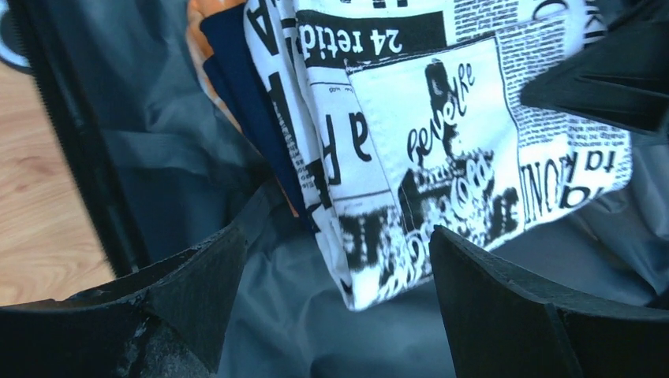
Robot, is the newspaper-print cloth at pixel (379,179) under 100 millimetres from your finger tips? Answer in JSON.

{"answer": true}

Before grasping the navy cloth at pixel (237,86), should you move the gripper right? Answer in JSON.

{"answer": false}

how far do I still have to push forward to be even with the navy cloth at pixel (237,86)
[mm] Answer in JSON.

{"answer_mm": 119}

